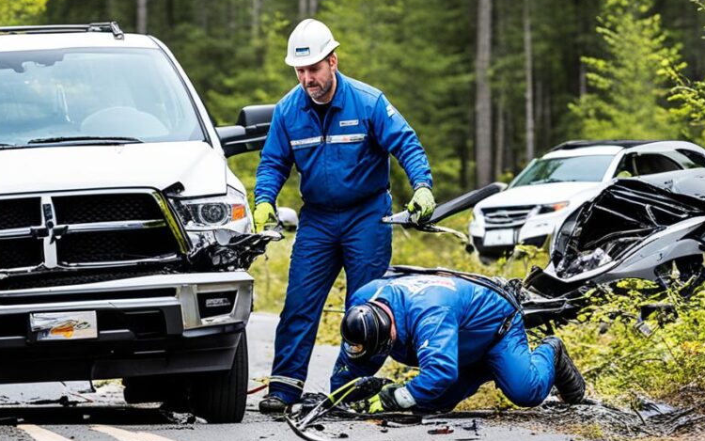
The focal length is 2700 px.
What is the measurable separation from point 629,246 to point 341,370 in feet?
22.7

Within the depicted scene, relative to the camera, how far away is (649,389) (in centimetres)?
1610

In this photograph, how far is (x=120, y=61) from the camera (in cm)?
1720

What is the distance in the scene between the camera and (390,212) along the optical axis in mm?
17179

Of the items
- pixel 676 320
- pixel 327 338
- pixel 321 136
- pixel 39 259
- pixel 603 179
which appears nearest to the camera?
pixel 39 259

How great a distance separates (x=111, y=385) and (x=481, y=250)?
20576 mm

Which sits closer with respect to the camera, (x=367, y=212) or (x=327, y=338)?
(x=367, y=212)

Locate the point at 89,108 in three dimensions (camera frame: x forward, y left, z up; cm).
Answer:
(1640, 160, 68)

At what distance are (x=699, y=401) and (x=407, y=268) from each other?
1.86m

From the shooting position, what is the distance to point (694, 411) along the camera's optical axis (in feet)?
47.2

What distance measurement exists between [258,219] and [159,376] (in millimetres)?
1907

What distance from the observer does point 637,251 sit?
22434 millimetres

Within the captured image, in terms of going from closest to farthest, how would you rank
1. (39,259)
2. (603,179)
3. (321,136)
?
1. (39,259)
2. (321,136)
3. (603,179)

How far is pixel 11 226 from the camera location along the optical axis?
46.2ft

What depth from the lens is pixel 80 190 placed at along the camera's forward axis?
556 inches

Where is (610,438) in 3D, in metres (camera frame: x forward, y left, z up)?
(13.32, -1.27, -1.08)

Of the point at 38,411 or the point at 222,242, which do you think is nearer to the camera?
the point at 222,242

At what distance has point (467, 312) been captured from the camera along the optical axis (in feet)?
48.8

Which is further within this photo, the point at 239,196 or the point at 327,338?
the point at 327,338

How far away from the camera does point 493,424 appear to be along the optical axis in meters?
14.6

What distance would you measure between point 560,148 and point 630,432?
30.5 metres

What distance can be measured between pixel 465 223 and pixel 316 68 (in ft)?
175

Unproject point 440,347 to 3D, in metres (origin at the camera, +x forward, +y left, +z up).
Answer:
(14.06, -0.46, -0.66)
